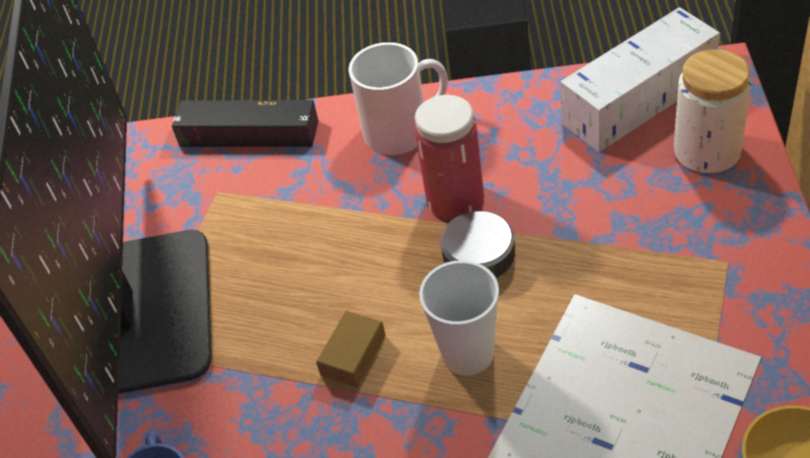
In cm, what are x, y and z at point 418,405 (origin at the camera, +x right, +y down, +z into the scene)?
(1.5, 18.8, 120.7)

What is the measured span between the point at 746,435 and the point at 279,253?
57.7 cm

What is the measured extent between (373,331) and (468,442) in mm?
162

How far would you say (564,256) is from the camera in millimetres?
1311

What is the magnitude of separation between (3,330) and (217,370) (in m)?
0.28

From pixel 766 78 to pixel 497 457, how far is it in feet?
4.96

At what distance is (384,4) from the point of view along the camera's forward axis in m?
3.10

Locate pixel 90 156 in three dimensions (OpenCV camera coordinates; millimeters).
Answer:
(-341, -78, 1232)

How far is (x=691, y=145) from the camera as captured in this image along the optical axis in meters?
1.34

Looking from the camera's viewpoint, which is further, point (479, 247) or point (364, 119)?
point (364, 119)

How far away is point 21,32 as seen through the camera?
42.30 inches

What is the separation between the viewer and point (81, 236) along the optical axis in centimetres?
114.4

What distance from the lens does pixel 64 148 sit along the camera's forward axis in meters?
1.14

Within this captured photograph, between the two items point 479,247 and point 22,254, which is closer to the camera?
point 22,254

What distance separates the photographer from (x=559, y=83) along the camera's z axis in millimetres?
1499

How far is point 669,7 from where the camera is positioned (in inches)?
116.00

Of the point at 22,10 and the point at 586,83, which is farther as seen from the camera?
the point at 586,83
